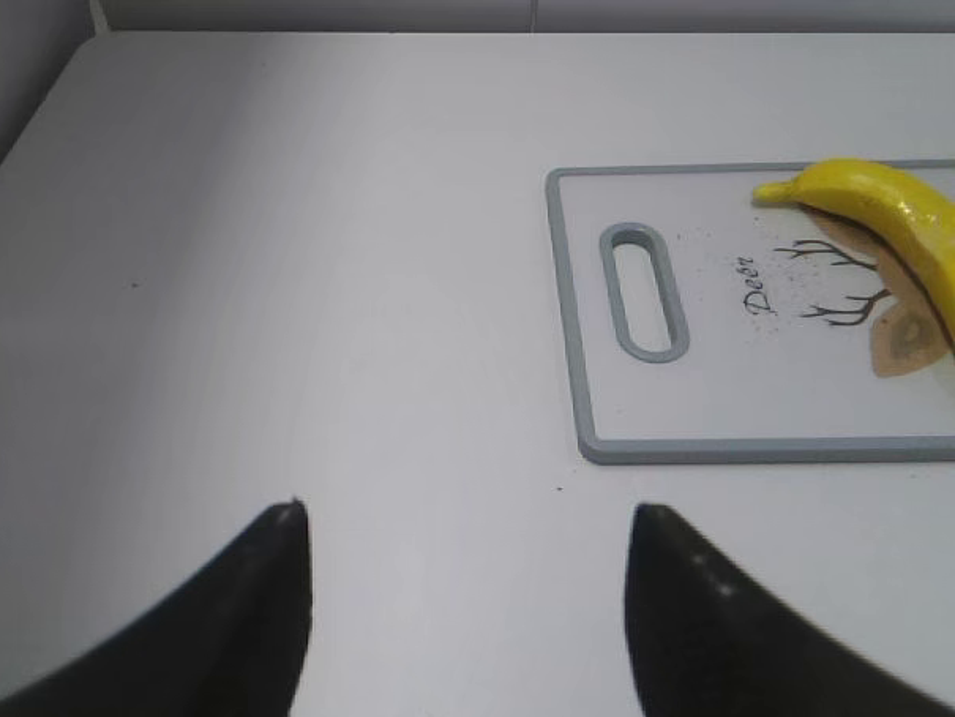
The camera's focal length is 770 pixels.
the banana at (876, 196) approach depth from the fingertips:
36cm.
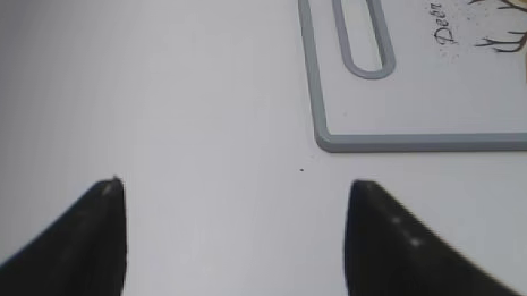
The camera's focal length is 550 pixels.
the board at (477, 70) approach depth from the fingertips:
29cm.
